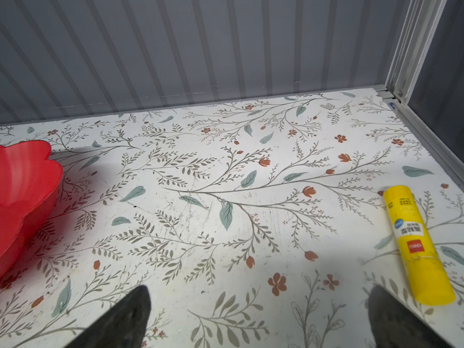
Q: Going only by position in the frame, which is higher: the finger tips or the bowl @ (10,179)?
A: The bowl @ (10,179) is higher in the frame.
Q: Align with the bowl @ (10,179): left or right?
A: Going by the photo, left.
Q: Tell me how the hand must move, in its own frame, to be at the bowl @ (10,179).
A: Move the gripper 32.8 cm to the left, 4.2 cm down and 18.4 cm forward.
